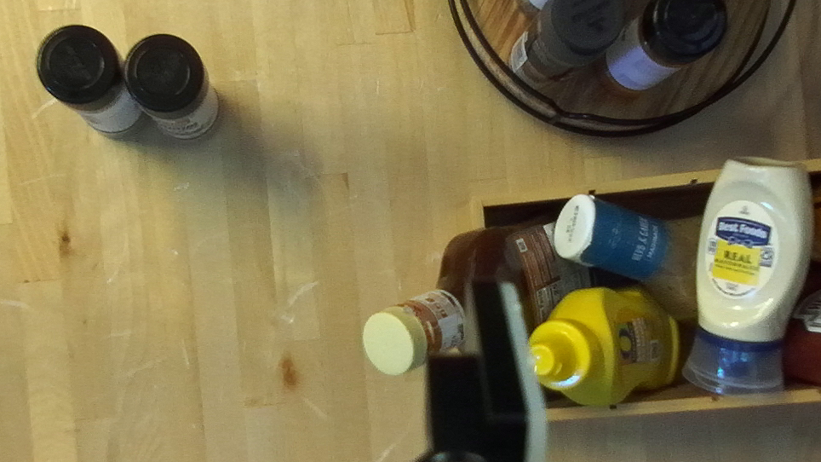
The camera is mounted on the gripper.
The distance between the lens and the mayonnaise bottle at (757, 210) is 51 cm.
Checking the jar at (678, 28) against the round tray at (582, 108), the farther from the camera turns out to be the round tray.
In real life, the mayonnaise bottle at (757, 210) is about 14 cm long.
